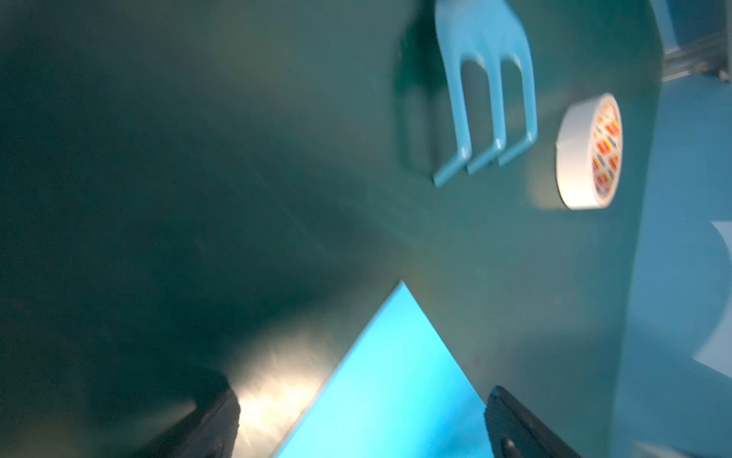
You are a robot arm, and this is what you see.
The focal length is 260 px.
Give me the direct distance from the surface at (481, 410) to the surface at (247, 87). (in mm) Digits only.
244
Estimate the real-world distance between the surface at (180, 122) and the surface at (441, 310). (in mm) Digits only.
155
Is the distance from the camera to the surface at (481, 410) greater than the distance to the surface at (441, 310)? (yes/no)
yes
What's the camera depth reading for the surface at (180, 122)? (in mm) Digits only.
83
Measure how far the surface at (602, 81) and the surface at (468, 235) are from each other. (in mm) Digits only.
281
